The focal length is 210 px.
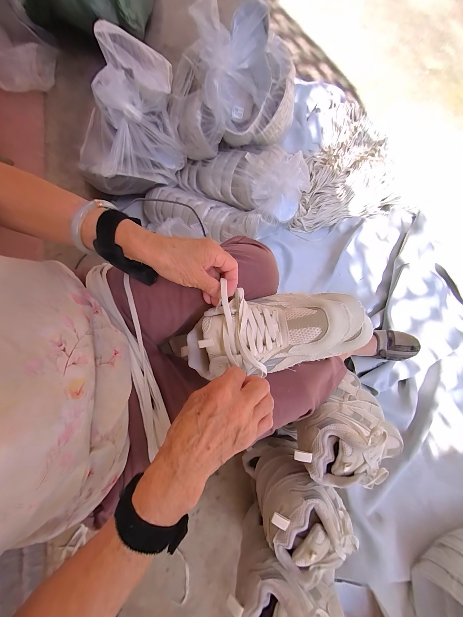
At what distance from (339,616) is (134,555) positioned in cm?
50.1

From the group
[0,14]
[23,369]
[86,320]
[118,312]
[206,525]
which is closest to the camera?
[23,369]

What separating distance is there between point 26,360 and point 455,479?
1.052 metres

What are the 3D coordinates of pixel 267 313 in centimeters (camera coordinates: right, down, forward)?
(4.9, 0.6, 28.7)

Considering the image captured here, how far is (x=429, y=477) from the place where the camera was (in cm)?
62.1

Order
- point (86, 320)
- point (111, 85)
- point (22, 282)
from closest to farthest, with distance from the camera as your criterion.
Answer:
point (22, 282) → point (86, 320) → point (111, 85)

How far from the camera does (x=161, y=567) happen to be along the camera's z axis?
22.16 inches

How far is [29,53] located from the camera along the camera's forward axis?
0.891 meters

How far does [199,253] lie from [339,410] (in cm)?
40.2

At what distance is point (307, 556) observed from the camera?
1.127 ft

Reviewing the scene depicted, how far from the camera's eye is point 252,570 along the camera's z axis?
1.213 feet

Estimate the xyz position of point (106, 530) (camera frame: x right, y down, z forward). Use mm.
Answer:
(-109, 193, 182)

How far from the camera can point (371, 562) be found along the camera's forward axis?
0.550m

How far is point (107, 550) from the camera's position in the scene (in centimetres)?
16.8

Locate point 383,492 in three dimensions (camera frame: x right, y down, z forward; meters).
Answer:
(0.442, 0.537, 0.611)

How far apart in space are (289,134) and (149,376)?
1.035 meters

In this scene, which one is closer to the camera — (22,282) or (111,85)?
(22,282)

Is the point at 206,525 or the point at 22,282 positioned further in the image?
the point at 206,525

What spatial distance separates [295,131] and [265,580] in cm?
128.9

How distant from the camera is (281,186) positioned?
568 mm

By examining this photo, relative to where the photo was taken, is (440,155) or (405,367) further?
(440,155)

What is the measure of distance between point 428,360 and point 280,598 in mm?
697

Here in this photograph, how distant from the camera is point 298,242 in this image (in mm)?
792
